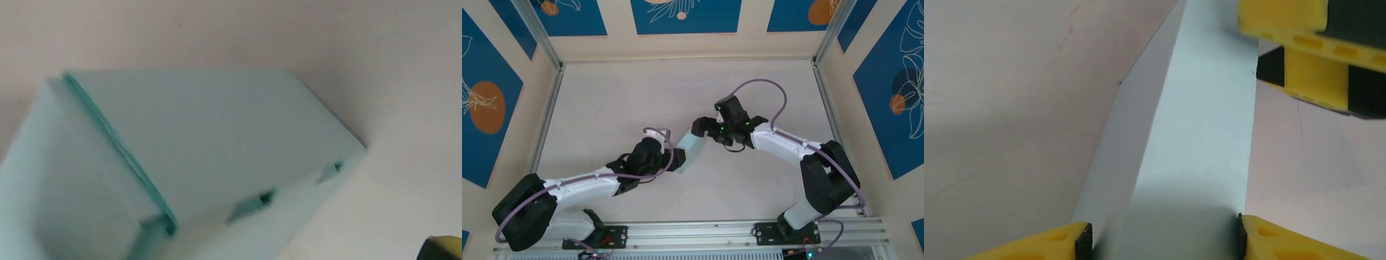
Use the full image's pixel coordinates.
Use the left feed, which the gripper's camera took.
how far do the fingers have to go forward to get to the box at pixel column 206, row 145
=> 0.9 inches.
